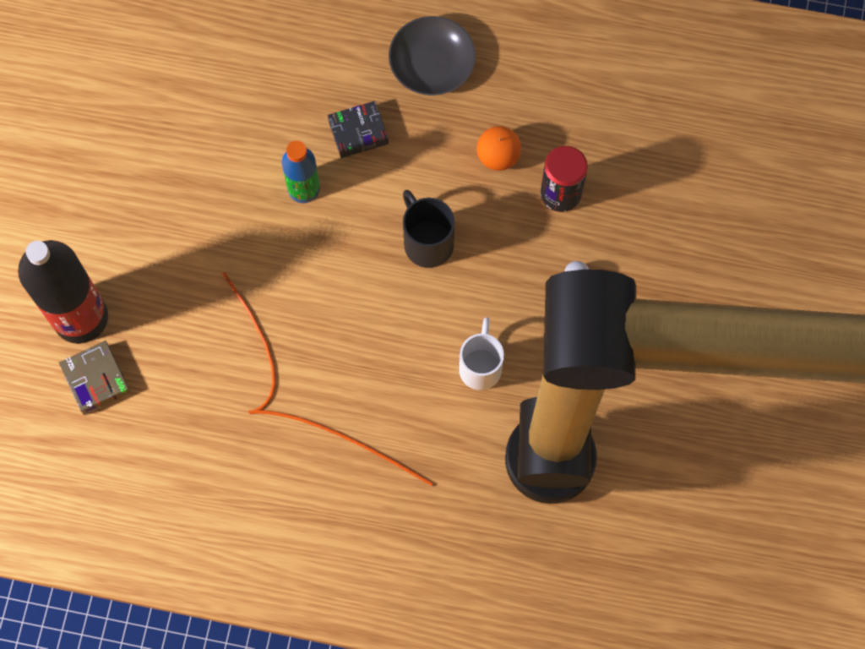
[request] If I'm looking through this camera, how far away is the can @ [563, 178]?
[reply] ~2.67 m.
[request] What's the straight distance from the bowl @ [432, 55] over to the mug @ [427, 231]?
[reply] ~0.30 m.
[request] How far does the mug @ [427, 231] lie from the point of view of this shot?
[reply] ~2.77 m.
